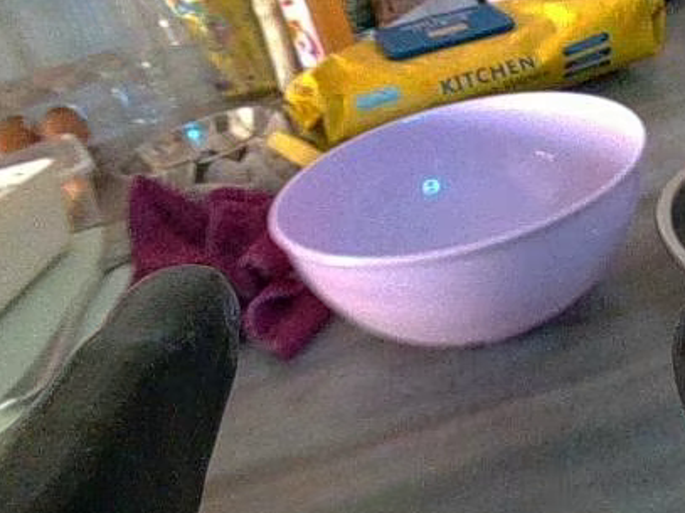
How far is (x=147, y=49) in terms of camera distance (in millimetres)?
706

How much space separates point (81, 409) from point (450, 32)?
0.433 meters

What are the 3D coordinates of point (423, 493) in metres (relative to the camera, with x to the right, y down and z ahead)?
(0.024, 0.071, 0.201)

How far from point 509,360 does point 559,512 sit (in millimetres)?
67

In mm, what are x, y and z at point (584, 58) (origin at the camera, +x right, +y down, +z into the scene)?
(155, -127, 420)

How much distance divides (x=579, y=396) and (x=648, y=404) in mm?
22

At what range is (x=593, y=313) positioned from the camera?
242mm

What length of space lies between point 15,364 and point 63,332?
0.023 meters

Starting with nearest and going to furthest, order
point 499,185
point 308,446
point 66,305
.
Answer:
1. point 308,446
2. point 499,185
3. point 66,305

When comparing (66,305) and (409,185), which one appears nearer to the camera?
(409,185)

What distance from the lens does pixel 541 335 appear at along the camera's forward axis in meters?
0.242

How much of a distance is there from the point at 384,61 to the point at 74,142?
0.289 metres

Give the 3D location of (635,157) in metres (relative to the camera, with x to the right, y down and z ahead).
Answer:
(0.091, -0.031, 0.203)

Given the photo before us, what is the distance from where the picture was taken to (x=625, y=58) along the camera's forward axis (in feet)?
1.405

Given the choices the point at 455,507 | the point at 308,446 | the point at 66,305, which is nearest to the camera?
the point at 455,507

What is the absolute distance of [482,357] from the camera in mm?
244

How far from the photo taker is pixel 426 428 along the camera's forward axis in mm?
224

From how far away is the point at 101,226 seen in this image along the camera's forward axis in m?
0.449

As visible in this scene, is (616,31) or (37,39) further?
(37,39)

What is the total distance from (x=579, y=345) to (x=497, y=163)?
0.305ft

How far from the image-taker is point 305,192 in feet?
0.921

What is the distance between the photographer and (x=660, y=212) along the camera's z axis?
0.767ft

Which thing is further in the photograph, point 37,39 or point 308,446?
point 37,39
